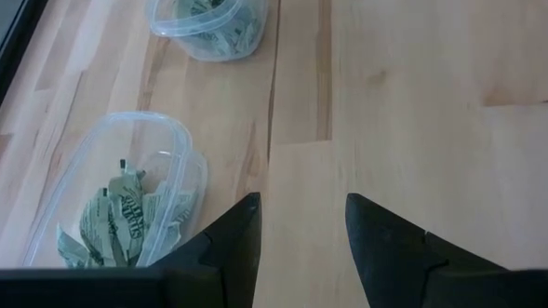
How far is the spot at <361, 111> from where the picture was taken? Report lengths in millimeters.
197 mm
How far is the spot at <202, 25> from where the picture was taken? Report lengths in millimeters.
204 mm
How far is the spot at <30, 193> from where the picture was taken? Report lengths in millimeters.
284 mm
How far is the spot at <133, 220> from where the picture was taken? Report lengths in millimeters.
202 mm
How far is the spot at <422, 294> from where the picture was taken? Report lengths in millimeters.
60 mm
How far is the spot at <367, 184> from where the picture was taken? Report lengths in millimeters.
179 mm
